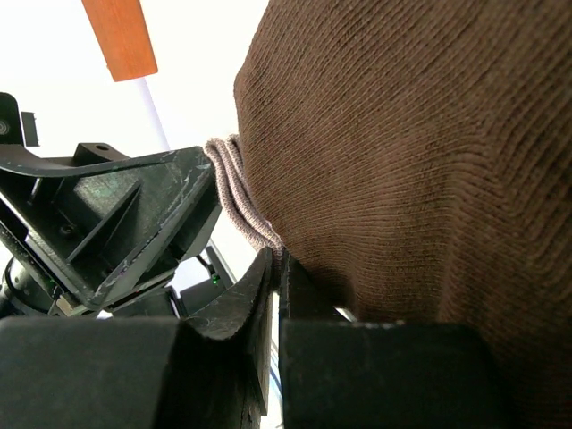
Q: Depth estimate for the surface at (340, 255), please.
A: 10.4 cm
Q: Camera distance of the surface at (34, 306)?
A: 19.4 cm
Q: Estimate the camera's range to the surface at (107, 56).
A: 36.0 cm
